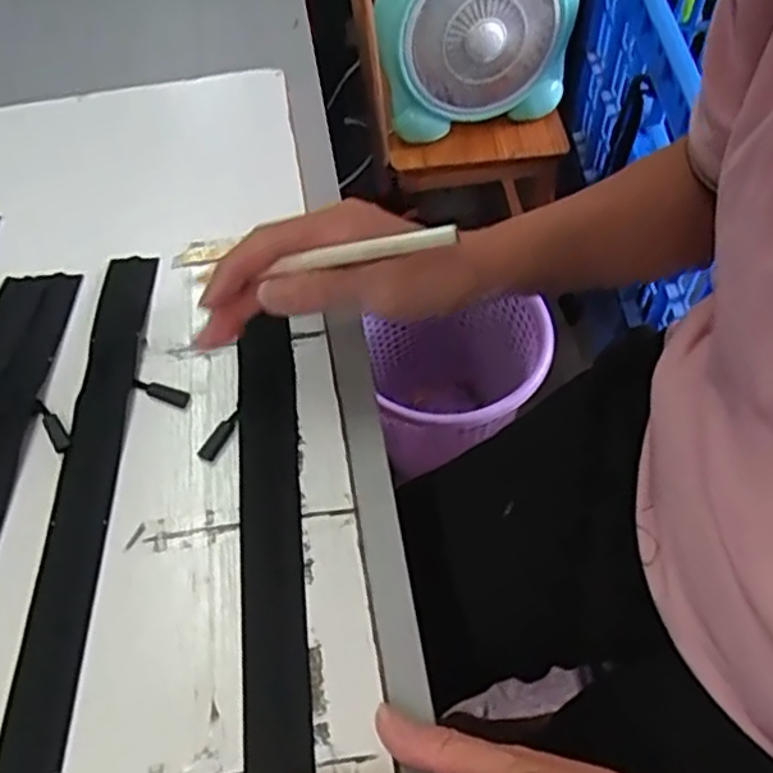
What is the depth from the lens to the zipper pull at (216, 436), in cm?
43.0
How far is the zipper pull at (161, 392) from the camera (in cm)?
44.5
